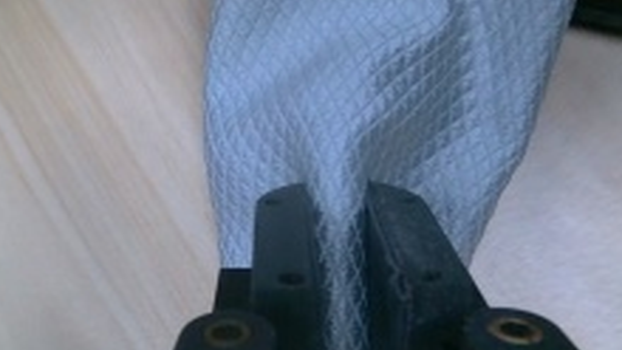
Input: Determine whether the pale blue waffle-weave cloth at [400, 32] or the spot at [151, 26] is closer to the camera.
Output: The pale blue waffle-weave cloth at [400, 32]
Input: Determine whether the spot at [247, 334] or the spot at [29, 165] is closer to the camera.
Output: The spot at [247, 334]
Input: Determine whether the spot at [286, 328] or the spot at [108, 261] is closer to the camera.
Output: The spot at [286, 328]
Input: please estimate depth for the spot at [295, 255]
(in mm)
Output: 77 mm
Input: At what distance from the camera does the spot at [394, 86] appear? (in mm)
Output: 91 mm
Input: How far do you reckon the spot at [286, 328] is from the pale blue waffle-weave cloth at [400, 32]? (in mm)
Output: 47 mm
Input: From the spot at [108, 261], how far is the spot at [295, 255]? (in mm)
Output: 77 mm
